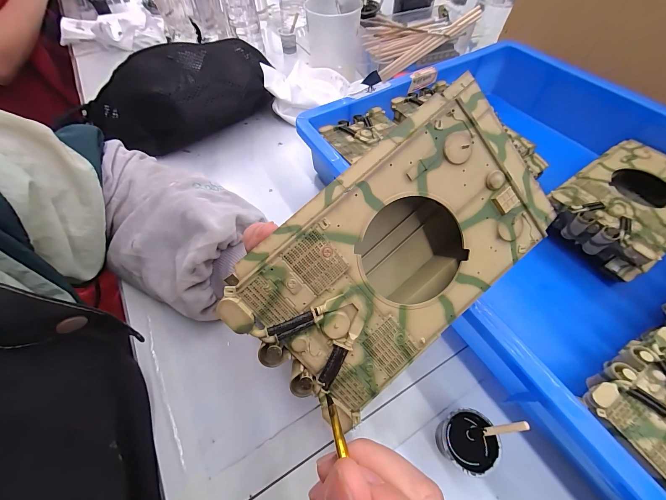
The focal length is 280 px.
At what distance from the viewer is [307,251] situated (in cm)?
13.3

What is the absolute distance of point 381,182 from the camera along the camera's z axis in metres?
0.136

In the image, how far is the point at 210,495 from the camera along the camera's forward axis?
20.2 centimetres

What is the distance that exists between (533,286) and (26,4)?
3.647 feet

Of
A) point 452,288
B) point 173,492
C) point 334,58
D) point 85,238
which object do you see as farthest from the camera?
point 334,58

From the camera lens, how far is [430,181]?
0.462 ft

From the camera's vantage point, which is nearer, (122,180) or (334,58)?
(122,180)

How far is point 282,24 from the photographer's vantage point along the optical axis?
2.090 feet

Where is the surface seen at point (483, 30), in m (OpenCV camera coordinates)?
(0.259, -0.376, 0.489)

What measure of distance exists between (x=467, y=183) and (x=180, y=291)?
0.214 meters

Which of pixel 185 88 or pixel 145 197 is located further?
pixel 185 88

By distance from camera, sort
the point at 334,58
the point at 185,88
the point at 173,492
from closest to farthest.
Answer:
the point at 173,492, the point at 185,88, the point at 334,58

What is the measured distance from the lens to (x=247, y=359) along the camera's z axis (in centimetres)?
25.5

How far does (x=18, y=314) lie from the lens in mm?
148

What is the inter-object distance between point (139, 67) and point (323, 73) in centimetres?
25.6

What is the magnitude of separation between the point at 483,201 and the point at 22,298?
0.246m

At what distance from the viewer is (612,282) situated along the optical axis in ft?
0.932

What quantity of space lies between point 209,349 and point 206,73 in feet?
1.102

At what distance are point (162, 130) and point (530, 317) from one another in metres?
0.467

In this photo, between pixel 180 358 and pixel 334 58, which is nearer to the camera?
pixel 180 358

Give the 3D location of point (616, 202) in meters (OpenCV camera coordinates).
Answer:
(0.270, -0.045, 0.271)

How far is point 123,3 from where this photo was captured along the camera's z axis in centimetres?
69.7

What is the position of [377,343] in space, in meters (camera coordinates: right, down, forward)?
(0.023, 0.047, 0.145)
